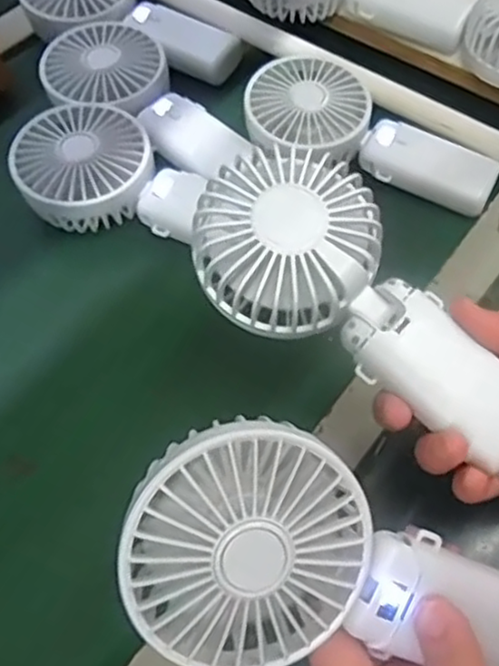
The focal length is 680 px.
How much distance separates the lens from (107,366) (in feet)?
1.41

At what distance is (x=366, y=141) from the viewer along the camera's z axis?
467mm

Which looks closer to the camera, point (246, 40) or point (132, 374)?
point (132, 374)

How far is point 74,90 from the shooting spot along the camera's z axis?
0.50 metres

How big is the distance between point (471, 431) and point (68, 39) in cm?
41.0

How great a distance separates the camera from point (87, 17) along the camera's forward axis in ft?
1.74

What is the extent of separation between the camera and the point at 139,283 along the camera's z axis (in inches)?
17.53

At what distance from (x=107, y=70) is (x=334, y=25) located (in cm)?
18.1

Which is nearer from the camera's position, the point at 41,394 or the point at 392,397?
the point at 392,397

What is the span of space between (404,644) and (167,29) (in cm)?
46.8

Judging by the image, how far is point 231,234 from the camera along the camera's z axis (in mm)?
301

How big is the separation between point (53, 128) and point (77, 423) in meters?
0.20

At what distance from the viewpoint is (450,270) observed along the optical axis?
42.4 centimetres

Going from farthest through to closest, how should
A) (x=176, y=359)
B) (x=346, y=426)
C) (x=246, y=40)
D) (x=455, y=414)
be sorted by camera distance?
(x=246, y=40), (x=176, y=359), (x=346, y=426), (x=455, y=414)

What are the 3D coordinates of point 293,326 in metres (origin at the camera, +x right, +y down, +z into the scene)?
(0.021, -0.004, 0.315)

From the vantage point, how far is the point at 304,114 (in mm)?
469

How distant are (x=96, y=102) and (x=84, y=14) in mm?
107

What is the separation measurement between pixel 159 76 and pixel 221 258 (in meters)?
0.26

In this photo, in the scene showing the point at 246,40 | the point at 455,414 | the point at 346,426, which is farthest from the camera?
the point at 246,40

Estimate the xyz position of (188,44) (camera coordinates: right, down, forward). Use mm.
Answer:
(-46, -225, 534)

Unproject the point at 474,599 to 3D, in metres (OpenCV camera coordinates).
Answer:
(0.090, 0.105, 0.265)

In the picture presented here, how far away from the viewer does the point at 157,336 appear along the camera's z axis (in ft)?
1.41
